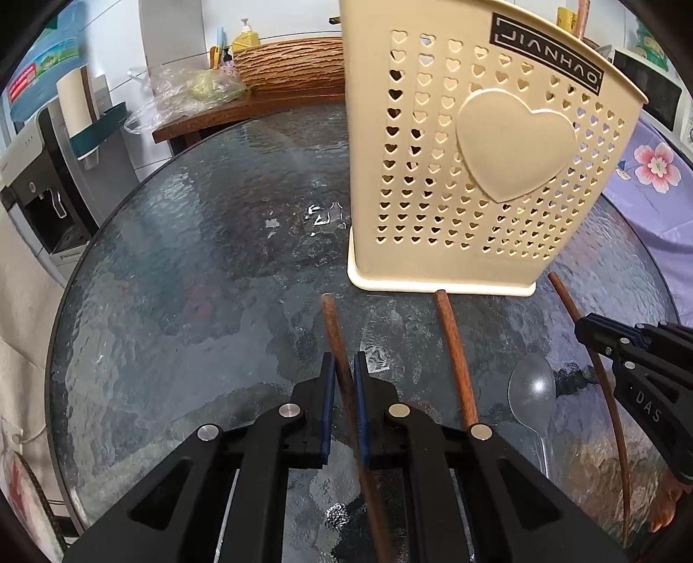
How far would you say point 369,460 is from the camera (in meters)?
0.065

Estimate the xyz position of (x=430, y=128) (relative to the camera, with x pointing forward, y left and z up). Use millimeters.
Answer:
(77, -30, 57)

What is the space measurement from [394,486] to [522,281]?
14.3cm

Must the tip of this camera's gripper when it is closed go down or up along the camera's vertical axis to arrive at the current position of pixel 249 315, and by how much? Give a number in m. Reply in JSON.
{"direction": "up", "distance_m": 0.020}

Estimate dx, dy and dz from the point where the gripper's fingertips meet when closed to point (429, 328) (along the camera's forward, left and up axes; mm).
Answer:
(14, -48, 13)

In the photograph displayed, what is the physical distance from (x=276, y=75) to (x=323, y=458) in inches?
27.09

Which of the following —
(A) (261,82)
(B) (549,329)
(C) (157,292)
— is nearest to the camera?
(B) (549,329)

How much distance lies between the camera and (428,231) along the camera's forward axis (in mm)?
122

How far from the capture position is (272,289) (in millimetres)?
162

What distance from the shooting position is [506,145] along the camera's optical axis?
0.248ft

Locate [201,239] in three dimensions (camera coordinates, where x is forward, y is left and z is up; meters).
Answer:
(0.192, 0.118, 0.042)

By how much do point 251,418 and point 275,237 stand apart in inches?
5.01

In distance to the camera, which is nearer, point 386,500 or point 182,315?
point 386,500

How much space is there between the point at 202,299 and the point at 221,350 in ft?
0.138

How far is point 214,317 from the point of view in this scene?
0.150 metres

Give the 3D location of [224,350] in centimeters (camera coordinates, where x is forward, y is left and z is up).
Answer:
(13.7, 6.9, -3.3)

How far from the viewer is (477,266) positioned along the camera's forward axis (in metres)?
0.138

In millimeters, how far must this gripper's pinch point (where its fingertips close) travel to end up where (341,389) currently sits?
16

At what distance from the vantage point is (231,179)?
9.76 inches

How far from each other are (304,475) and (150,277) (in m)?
0.181

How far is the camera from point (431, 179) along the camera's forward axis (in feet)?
0.323

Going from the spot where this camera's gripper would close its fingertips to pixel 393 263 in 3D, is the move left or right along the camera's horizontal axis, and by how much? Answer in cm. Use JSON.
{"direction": "right", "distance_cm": 2.6}

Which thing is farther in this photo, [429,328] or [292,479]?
[429,328]

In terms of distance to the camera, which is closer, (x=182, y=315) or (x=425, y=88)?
(x=425, y=88)

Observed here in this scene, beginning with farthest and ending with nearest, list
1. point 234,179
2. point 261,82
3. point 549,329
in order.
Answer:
1. point 261,82
2. point 234,179
3. point 549,329

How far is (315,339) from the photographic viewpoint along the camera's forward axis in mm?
142
